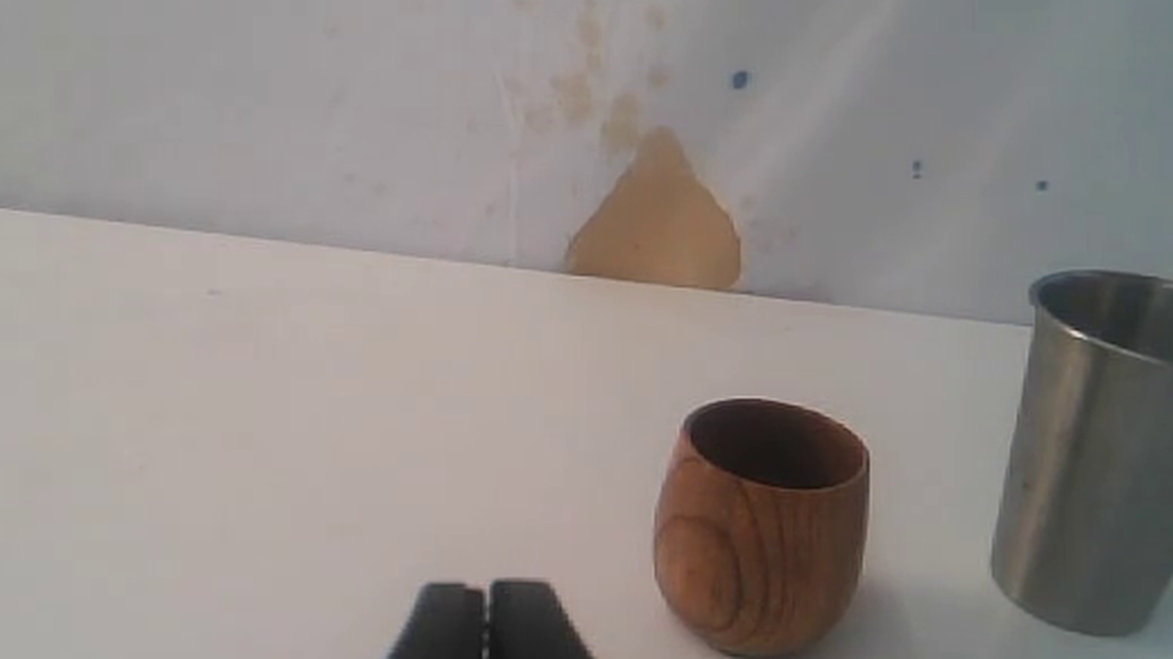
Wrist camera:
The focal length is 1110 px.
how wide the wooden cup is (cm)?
It measures about 6.0 centimetres.

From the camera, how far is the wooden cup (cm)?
About 30.6 centimetres.

